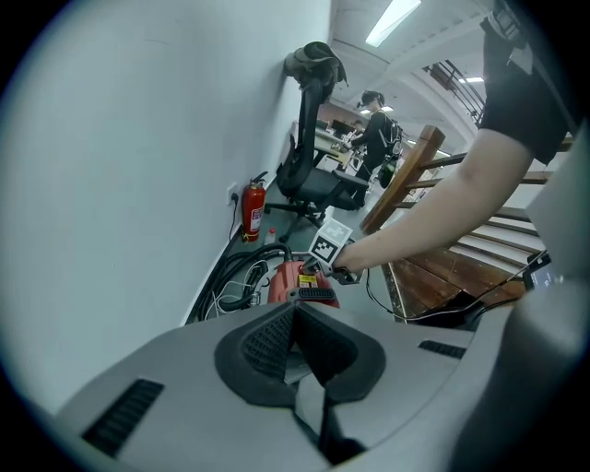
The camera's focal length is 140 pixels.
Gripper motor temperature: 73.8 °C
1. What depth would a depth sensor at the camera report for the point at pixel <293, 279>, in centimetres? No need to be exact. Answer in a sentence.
From where the picture was taken, the point at pixel <293, 279> is about 44 centimeters away.
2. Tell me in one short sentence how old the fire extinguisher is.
I can't tell the fire extinguisher's age from the photo.
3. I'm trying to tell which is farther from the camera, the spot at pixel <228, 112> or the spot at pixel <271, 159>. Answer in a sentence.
Between the spot at pixel <228, 112> and the spot at pixel <271, 159>, the object deeper in the scene is the spot at pixel <271, 159>.
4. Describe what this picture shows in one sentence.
A fisheye view over a grey gripper with black jaws shows an arm reaching toward a red machine on the floor of an office, with a fire extinguisher, a black office chair, wooden stairs and a person standing in the background.
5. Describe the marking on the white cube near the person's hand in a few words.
A black-and-white square fiducial pattern
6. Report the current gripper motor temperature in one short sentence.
The gripper motor temperature is 73.8 °C.
